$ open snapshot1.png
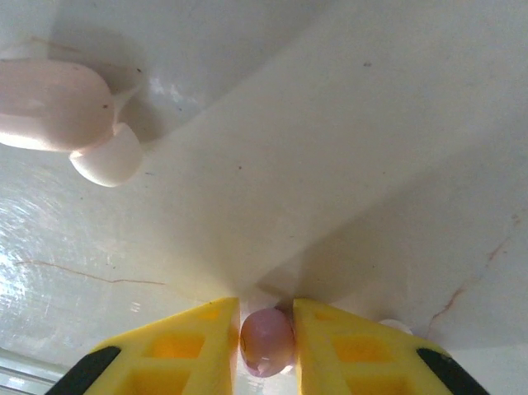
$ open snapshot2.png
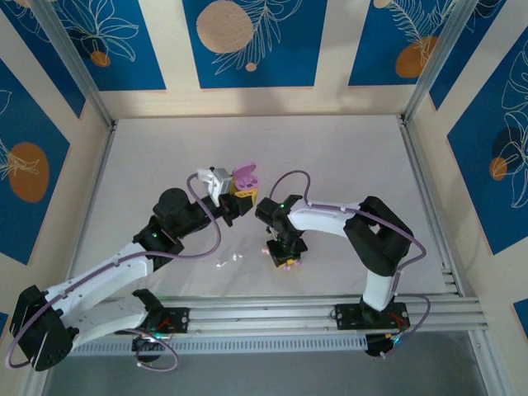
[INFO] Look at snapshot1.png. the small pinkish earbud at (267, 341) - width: 1.4 cm
